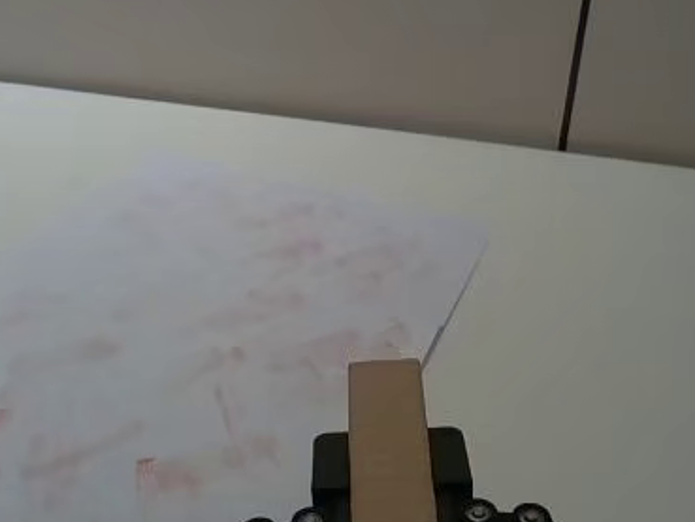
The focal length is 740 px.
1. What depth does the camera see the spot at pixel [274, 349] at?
31.4 centimeters
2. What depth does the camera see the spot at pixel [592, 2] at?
40.9 centimeters
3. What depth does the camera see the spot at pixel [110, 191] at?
40.2 centimeters
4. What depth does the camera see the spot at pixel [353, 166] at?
42.3 centimeters
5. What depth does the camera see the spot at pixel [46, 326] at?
32.3 centimeters
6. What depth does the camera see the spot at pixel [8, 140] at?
44.3 centimeters
